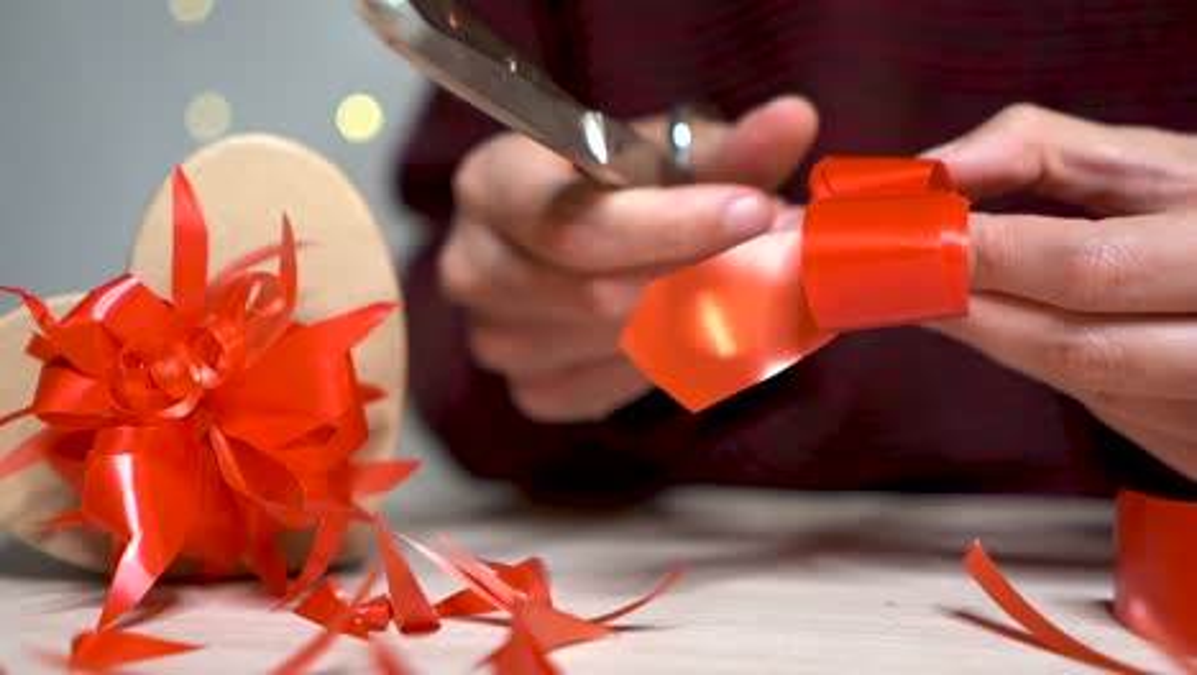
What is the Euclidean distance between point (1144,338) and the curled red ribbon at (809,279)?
8.2 centimeters.
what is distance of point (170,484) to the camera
50.2 centimeters.
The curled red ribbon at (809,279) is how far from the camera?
48.7 centimeters.
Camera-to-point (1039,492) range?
66.2 centimeters.
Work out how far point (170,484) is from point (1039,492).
29.6 centimeters.
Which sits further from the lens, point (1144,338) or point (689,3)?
Point (689,3).
